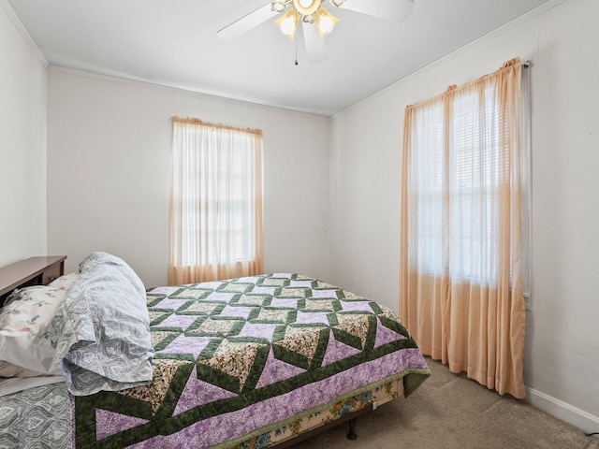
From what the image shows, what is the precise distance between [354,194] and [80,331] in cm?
321

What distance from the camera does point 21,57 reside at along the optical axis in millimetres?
2248

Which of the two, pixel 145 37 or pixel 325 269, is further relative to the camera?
pixel 325 269

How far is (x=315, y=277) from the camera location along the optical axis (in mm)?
4250

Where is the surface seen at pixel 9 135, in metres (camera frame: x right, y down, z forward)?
(-1.97, -0.61, 2.04)

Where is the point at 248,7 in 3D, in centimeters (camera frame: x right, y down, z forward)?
(-34, -144, 199)

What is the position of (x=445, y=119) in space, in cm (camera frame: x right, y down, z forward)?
(127, -92, 262)

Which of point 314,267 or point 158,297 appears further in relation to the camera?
point 314,267

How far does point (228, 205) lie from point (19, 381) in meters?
2.51

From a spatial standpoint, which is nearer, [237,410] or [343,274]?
[237,410]

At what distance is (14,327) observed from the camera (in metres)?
1.21

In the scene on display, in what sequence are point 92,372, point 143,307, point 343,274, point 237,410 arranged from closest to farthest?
1. point 92,372
2. point 237,410
3. point 143,307
4. point 343,274

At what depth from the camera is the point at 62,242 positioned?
2861 mm

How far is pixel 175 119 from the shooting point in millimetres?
3254

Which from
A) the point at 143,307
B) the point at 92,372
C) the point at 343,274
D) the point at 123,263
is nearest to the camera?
the point at 92,372

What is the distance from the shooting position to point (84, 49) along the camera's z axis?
2.52 metres

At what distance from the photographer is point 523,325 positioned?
2133mm

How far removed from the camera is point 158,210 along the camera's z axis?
10.6 feet

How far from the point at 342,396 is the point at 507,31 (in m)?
2.82

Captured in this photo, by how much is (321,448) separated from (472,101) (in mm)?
2726

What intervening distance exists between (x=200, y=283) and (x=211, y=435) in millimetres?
1721

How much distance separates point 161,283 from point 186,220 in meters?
0.74

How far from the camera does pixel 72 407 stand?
1.18 meters
